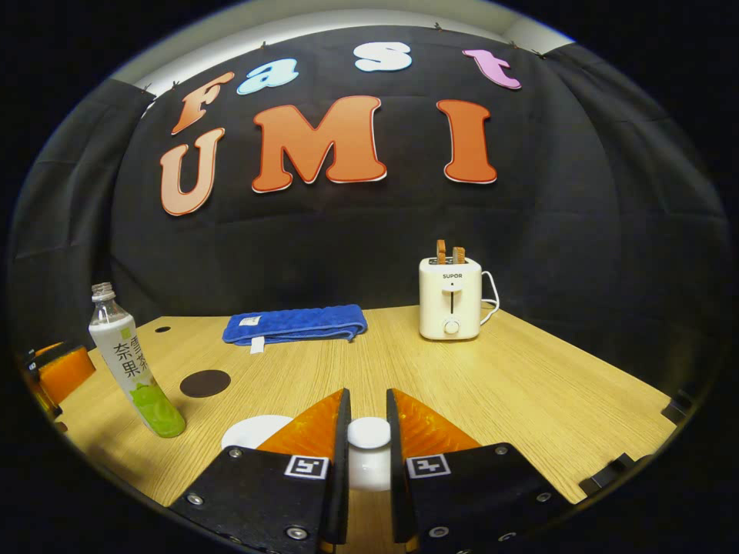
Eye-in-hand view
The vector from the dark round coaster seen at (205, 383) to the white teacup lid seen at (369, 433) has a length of 15 in.
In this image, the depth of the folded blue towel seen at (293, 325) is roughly 24 in.
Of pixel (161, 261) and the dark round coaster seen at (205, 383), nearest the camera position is the dark round coaster seen at (205, 383).
